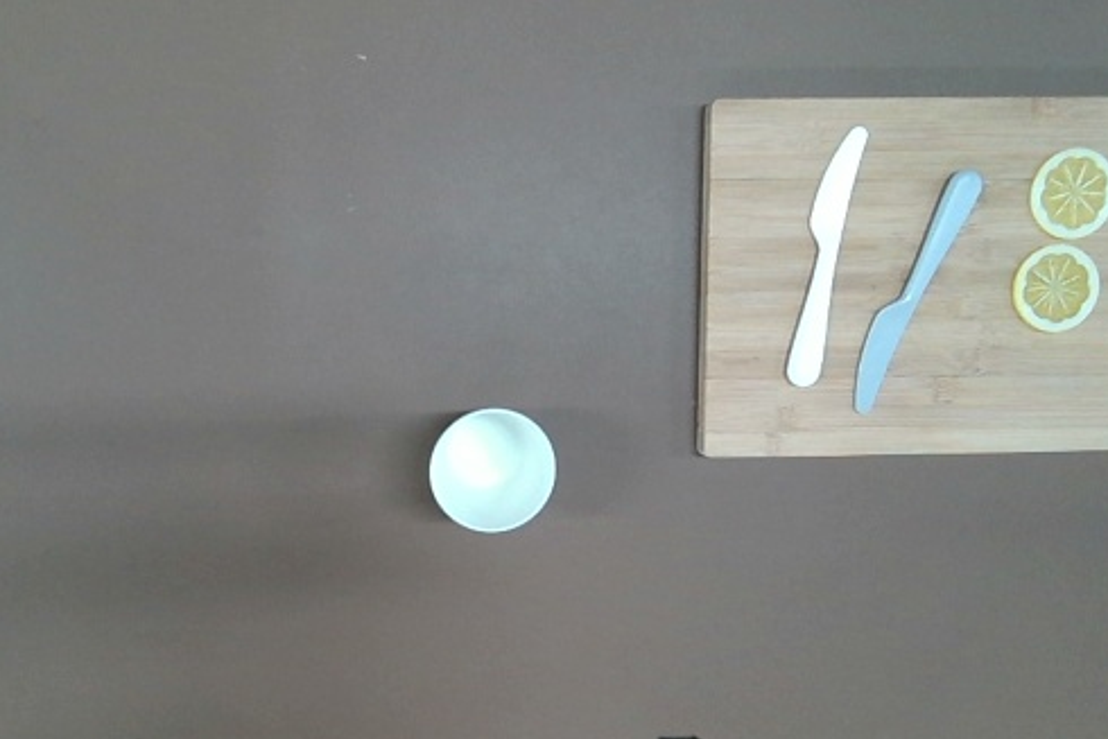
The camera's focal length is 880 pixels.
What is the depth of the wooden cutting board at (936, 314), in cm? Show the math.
True size ≈ 23.7 cm
Endpoints: (936, 100), (936, 450)
Size in pixels = 450 - 100 = 350 px
Depth = focal length × true size / size in pixels = 880 × 23.7 / 350 = 59.6 cm
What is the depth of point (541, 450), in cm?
56.6
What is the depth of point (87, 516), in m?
0.612
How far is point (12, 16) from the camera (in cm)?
56.6
